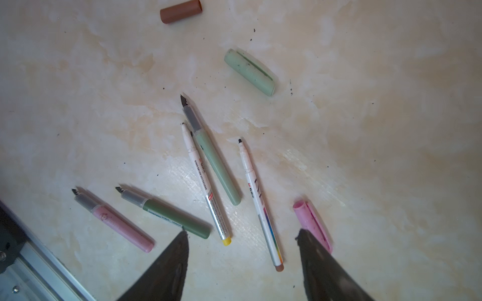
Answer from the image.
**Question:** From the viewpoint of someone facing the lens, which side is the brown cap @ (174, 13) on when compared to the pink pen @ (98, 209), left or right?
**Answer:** left

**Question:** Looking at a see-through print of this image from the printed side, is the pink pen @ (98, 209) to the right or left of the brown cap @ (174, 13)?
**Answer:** left

